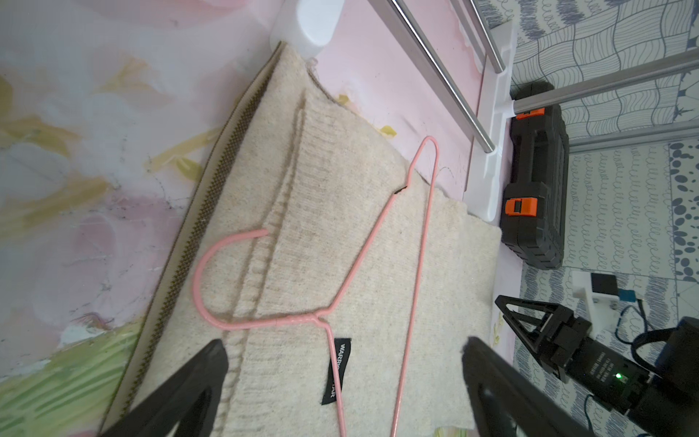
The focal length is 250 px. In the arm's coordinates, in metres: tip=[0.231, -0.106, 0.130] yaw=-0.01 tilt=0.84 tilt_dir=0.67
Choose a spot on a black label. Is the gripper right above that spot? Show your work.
Black label: at (343, 343)
Spot straight below the gripper: (255, 296)
Offset right in the image ≈ 0.075 m
Offset up in the image ≈ -0.052 m
Image right, in the arm's axes = (cos(yaw), sin(yaw)) = (cos(-0.01), sin(-0.01)) = (1.000, -0.010)
Image up, in the arm's axes = (-sin(yaw), cos(yaw)) = (0.010, 1.000)
Move = offset right × image right + offset up × image up = 0.075 × (1.000, -0.010) + (-0.052) × (0.010, 1.000) = (0.074, -0.053) m
Target = tip + move = (0.231, -0.106) + (0.074, -0.053) = (0.305, -0.159) m
Distance to move = √(0.074² + (-0.053)²) = 0.091 m
Lined up (within 0.02 m)? 0.091 ≥ 0.02, so no
